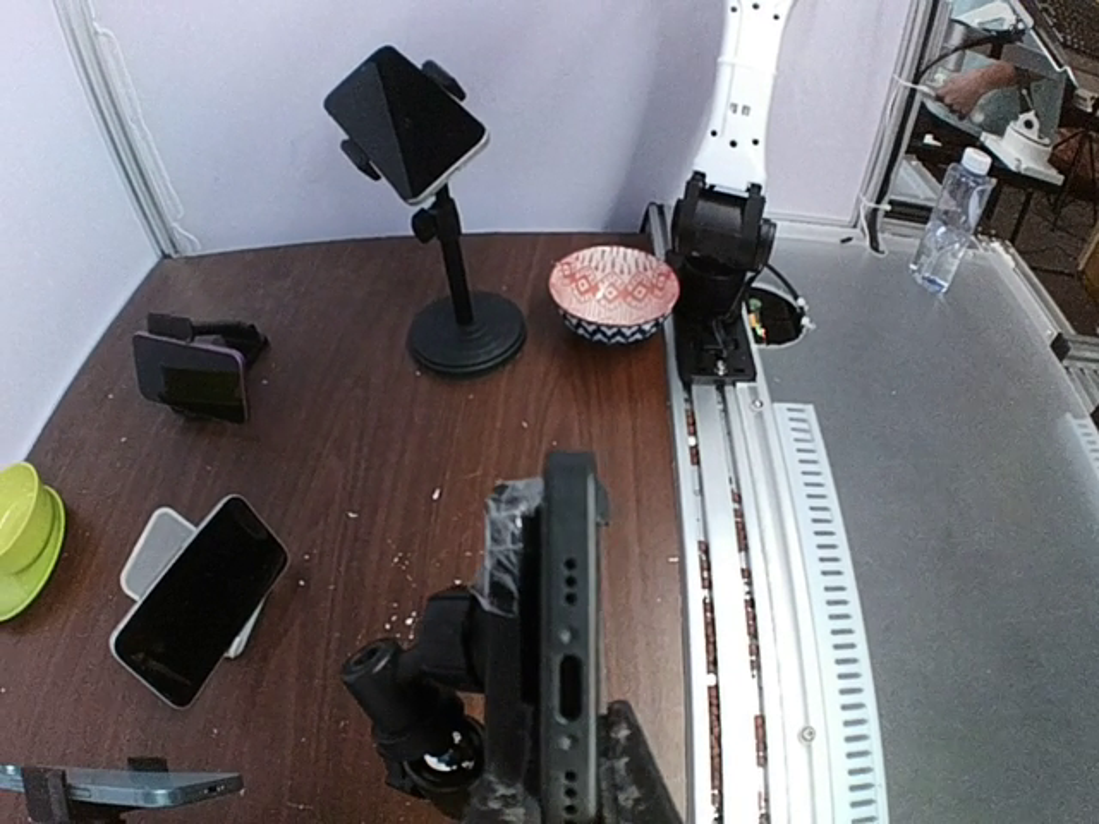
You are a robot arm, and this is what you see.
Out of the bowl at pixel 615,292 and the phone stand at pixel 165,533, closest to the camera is the phone stand.
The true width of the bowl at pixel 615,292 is 11.4 cm.
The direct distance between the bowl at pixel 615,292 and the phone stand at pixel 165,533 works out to 44.5 cm.
